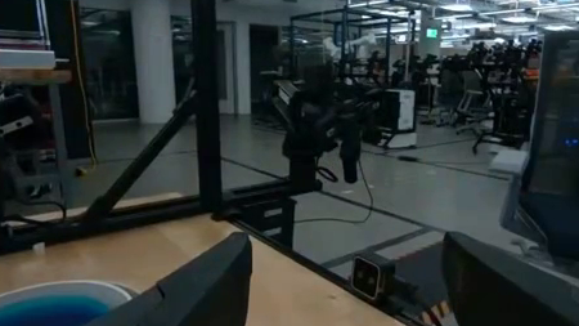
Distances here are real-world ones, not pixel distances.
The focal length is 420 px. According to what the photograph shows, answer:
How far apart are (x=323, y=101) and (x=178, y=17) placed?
524.9cm

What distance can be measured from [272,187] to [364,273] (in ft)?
1.59

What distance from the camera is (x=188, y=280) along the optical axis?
0.08 meters

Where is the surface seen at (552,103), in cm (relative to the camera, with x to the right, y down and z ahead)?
(85.0, -19.1, 129.1)

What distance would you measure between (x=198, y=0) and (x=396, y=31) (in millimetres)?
5235

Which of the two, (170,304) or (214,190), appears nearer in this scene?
(170,304)

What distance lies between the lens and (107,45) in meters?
5.32

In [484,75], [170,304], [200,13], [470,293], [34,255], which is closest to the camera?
[170,304]

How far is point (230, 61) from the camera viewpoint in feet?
18.10

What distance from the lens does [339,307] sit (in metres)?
0.48

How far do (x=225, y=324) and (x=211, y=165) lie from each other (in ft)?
2.48

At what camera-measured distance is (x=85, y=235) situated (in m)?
0.72

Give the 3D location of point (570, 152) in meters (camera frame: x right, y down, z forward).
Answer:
(0.901, -0.033, 1.272)

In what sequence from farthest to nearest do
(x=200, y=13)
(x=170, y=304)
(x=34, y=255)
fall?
(x=200, y=13) → (x=34, y=255) → (x=170, y=304)

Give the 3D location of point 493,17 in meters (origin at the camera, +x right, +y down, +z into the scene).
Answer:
(2.749, -1.956, 5.483)

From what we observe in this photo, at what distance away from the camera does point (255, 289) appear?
1.736 feet

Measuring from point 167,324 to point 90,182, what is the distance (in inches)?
155.52

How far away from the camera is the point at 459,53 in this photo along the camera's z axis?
548.3cm

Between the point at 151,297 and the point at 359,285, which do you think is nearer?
the point at 151,297

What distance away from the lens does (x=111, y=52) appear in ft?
17.55

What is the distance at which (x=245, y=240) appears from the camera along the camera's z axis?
9.9 centimetres

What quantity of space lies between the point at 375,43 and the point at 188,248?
17.431 feet
